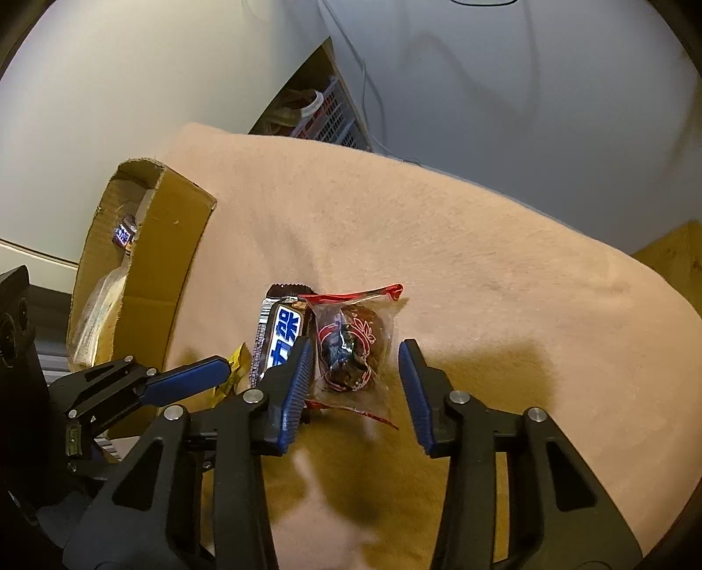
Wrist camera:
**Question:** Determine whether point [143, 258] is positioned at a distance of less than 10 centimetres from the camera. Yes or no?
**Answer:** No.

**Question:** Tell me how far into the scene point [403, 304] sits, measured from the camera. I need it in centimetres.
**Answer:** In this image, the depth of point [403, 304] is roughly 14.4 centimetres.

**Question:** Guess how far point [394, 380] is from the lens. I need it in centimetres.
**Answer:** The distance between the camera and point [394, 380] comes out to 13.8 centimetres.

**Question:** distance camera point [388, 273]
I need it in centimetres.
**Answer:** Judging by eye, point [388, 273] is 15.0 centimetres from the camera.

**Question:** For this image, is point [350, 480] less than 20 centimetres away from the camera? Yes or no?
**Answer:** Yes.

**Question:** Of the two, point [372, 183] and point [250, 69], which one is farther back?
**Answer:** Given point [372, 183] and point [250, 69], the farther one from the lens is point [250, 69].

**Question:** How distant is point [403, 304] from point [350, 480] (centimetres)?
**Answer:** Between point [350, 480] and point [403, 304], the distance is 11.4 centimetres.

